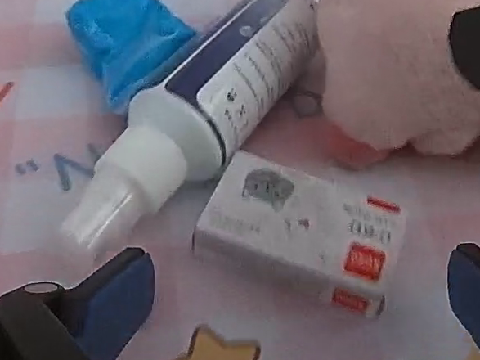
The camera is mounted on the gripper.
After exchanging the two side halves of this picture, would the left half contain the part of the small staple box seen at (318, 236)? yes
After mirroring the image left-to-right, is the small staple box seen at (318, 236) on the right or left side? left
